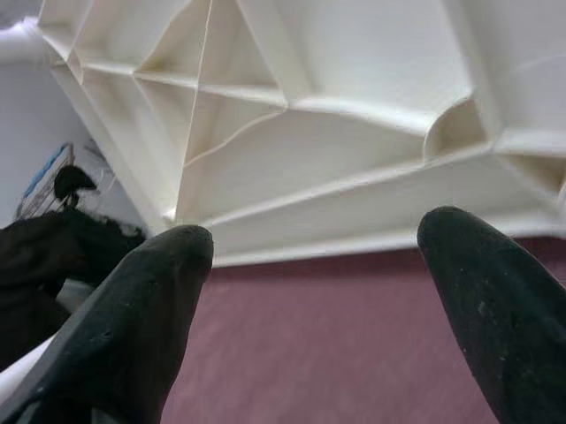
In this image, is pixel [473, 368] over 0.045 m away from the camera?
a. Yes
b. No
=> a. Yes
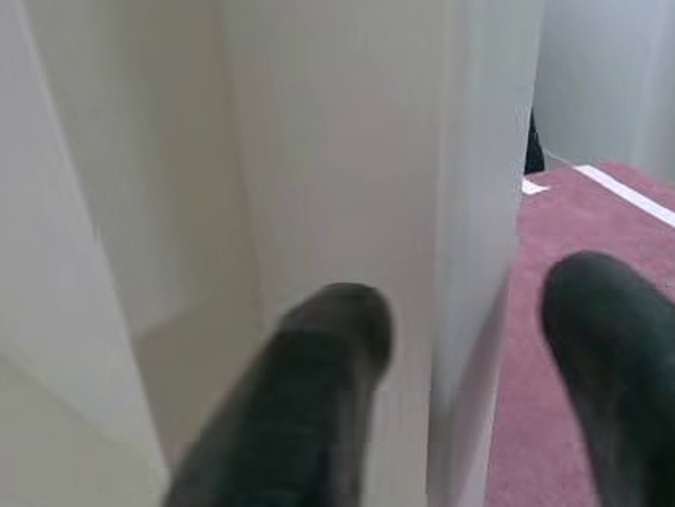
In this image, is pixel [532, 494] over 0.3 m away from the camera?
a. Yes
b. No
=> a. Yes
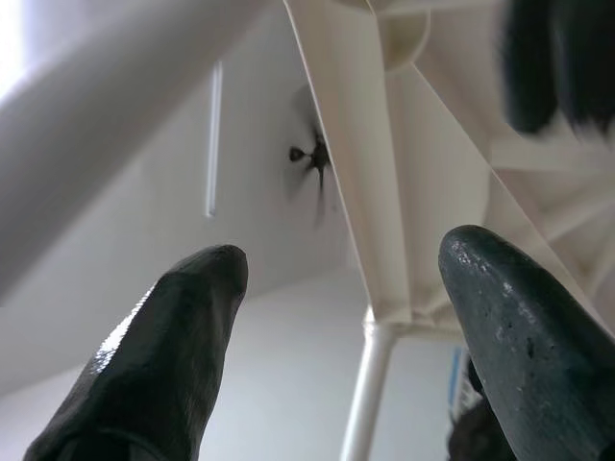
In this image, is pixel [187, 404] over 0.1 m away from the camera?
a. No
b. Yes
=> a. No
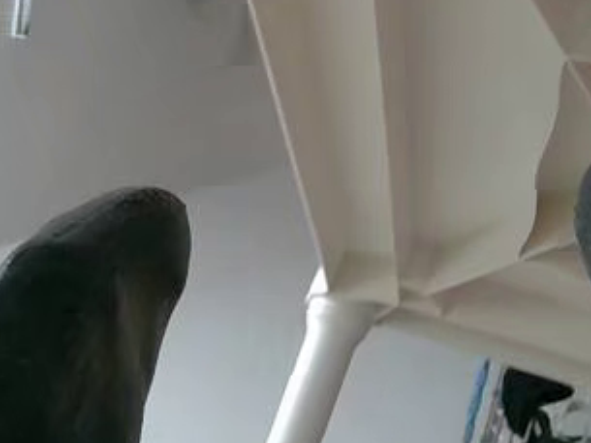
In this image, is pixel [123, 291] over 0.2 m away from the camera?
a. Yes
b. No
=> b. No
